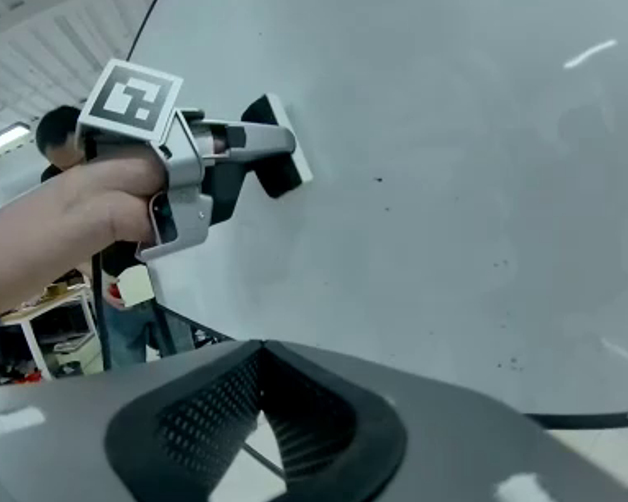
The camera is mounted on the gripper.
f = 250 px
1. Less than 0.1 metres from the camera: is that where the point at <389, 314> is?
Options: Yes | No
No
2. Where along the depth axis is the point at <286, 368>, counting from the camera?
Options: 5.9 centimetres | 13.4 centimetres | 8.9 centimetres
8.9 centimetres
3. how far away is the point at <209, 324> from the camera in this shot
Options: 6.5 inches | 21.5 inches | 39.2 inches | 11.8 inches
21.5 inches
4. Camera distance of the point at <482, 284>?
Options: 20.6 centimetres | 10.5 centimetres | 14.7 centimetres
20.6 centimetres
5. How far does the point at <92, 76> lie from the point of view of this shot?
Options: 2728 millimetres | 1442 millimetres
1442 millimetres
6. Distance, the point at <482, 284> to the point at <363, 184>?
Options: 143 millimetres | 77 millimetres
143 millimetres
